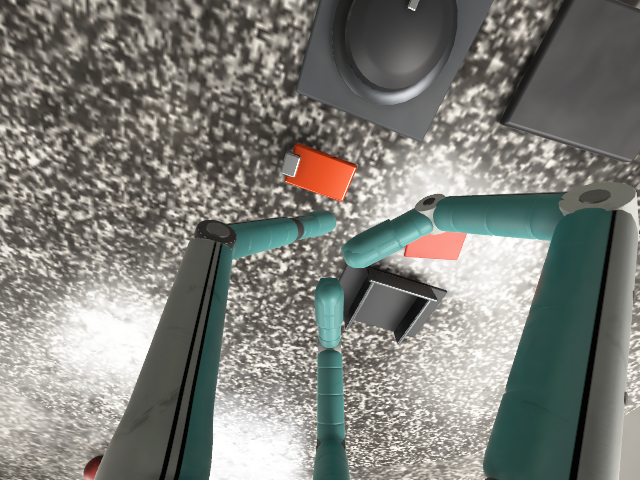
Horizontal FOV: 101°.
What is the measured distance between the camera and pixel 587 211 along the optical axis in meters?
0.07

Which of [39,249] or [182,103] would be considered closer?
[182,103]

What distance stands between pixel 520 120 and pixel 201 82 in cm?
29.3

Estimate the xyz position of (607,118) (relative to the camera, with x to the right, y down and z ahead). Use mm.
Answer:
(259, -110, 238)

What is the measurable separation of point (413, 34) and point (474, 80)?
0.282ft

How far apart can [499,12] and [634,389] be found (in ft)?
2.02

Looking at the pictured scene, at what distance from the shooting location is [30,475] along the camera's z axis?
62.6 cm

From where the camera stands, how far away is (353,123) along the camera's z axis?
0.26 meters

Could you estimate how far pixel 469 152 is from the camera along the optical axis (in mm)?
266

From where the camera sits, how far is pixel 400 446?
53.5cm

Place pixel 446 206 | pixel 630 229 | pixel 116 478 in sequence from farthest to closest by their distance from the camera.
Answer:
1. pixel 446 206
2. pixel 630 229
3. pixel 116 478

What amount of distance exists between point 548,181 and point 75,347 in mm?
676

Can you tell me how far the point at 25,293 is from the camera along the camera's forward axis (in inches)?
14.26

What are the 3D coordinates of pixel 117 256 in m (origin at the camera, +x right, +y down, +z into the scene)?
(-0.254, 0.021, 0.331)

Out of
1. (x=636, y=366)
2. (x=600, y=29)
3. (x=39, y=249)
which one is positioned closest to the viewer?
(x=600, y=29)

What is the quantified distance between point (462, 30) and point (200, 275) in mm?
274

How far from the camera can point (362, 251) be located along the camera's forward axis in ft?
0.38

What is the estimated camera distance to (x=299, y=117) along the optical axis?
0.831ft

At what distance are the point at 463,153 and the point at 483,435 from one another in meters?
0.55

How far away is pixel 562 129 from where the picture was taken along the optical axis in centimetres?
24.3

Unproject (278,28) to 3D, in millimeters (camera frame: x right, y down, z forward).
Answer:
(-35, -177, 221)

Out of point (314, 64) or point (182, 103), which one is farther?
point (182, 103)

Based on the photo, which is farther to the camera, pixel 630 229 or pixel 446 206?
pixel 446 206
